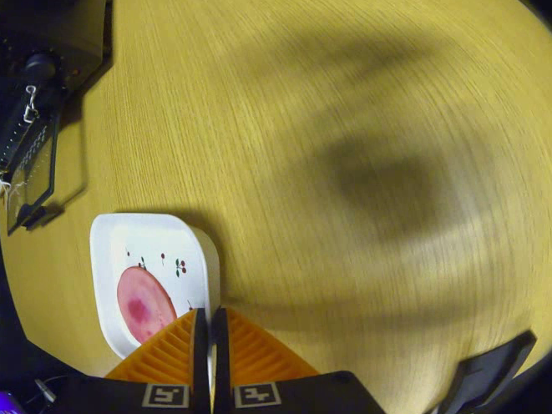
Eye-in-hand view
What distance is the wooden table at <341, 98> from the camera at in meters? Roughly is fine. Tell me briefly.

The distance between the lens and the wooden table at <341, 98> is 0.14 m.

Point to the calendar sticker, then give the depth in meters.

I don't see the calendar sticker anywhere in the frame.

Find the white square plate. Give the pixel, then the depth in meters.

<154, 241>, 0.18 m

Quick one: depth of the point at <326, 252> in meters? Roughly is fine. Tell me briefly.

The point at <326, 252> has a depth from the camera of 0.15 m.

